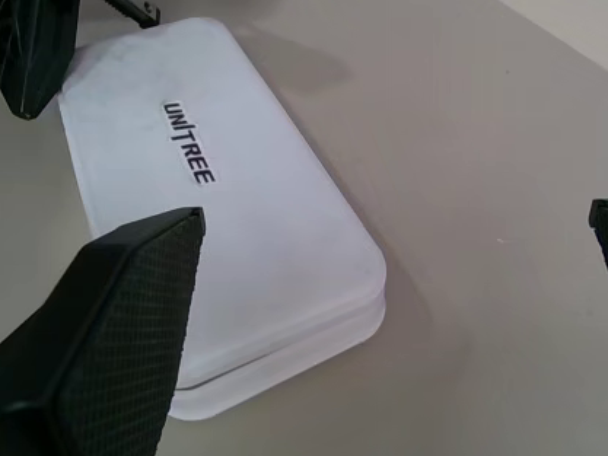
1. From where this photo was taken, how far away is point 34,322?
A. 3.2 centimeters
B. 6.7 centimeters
B. 6.7 centimeters
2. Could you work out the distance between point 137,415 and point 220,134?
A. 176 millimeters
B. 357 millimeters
A. 176 millimeters
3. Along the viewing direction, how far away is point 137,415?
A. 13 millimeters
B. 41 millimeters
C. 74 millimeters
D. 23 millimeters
C. 74 millimeters
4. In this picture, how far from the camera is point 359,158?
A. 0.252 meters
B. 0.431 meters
A. 0.252 meters
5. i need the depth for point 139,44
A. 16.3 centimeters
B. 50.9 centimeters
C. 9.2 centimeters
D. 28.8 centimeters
D. 28.8 centimeters
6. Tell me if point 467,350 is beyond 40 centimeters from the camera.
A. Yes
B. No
B. No
